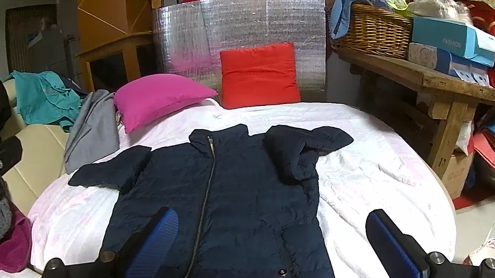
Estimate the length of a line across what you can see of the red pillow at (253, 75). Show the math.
True span: about 39.3 cm
Endpoints: (222, 79), (295, 72)
Span in pixels = sqrt((295 - 222)^2 + (79 - 72)^2) = 73 px
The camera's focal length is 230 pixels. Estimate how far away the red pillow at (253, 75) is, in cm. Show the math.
Distance = focal length * true span / span in pixels = 230 * 39.3 / 73 = 123.8 cm
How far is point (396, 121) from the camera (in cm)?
100.4
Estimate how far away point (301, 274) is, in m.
0.308
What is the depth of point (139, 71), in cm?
103.9
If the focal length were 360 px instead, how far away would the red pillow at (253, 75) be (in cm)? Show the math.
Distance = focal length * true span / span in pixels = 360 * 39.3 / 73 = 193.8 cm
